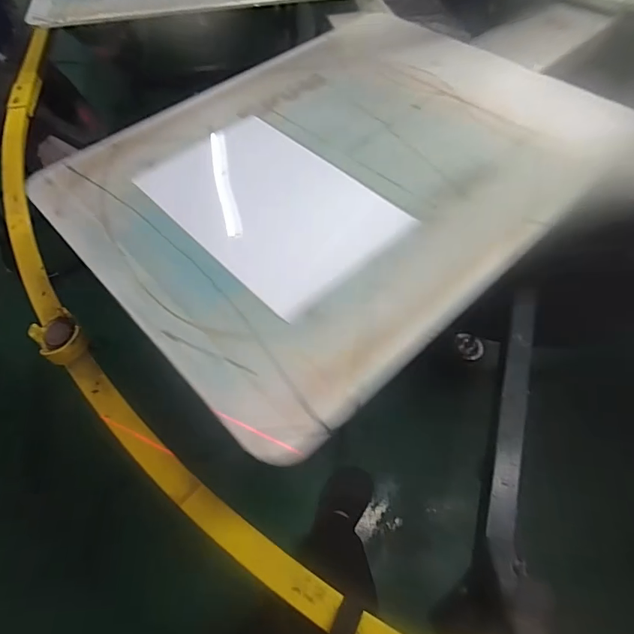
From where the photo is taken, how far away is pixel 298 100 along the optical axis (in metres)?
0.77

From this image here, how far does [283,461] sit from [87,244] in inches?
15.65

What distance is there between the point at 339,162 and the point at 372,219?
0.440ft

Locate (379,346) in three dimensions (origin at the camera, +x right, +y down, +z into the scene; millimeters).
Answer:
(68, 34, 512)

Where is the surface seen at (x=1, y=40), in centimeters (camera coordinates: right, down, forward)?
(-78.1, -68.6, 99.4)

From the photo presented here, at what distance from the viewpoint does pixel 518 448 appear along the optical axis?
2.884 feet

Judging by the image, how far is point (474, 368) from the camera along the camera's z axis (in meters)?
1.50

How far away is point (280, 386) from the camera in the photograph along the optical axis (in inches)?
18.67

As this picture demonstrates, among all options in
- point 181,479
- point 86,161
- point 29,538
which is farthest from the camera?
point 29,538

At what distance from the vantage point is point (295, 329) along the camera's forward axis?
522mm

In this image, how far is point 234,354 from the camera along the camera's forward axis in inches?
19.51

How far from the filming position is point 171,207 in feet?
2.09

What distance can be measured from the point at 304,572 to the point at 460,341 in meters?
1.14

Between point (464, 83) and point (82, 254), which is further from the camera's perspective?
point (464, 83)

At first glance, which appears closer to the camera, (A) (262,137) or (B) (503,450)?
(A) (262,137)

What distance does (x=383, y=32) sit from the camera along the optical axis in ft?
3.03

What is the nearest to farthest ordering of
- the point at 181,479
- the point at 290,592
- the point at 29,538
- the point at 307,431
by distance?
the point at 307,431 → the point at 290,592 → the point at 181,479 → the point at 29,538

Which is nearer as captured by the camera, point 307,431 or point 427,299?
point 307,431

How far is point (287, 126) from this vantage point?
29.06 inches

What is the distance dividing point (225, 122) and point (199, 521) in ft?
2.04

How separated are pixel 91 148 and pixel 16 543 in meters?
1.21

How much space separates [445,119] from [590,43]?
46.2cm

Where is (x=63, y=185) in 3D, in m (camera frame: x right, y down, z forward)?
(-0.393, -0.203, 0.631)
